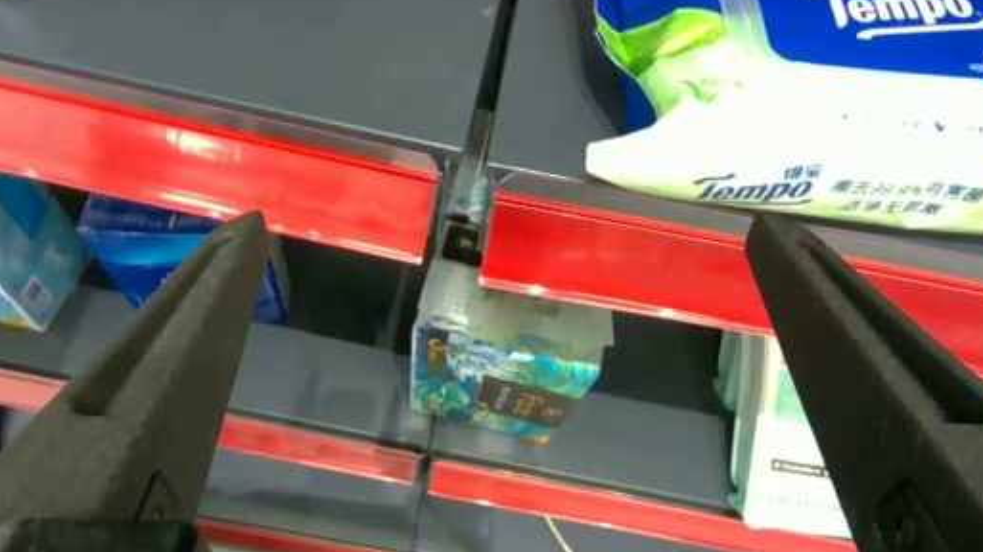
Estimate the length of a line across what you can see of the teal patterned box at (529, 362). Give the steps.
True size ≈ 13.5 cm
Endpoints: (414, 329), (592, 381)
Size in pixels = √((592 − 414)² + (381 − 329)²) = 185 px
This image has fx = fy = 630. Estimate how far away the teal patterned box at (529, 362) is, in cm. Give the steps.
Depth = focal length × true size / size in pixels = 630 × 13.5 / 185 = 46.0 cm
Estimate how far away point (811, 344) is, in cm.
10.2
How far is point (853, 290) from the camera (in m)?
0.098
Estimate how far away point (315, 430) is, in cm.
59.7
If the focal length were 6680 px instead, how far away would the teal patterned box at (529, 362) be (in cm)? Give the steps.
Depth = focal length × true size / size in pixels = 6680 × 13.5 / 185 = 487.5 cm
